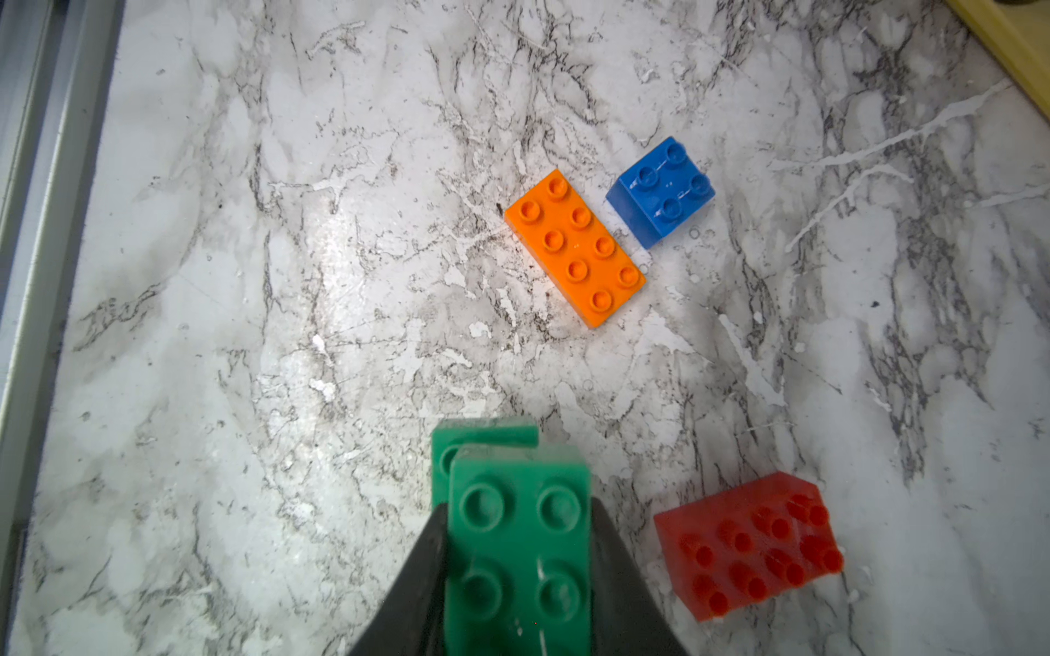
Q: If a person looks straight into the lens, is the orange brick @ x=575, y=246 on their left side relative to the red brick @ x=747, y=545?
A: No
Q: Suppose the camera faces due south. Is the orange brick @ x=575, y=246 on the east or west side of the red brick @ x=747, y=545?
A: East
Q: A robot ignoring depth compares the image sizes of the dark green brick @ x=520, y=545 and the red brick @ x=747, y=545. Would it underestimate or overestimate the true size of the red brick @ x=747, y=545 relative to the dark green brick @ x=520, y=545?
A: Underestimate
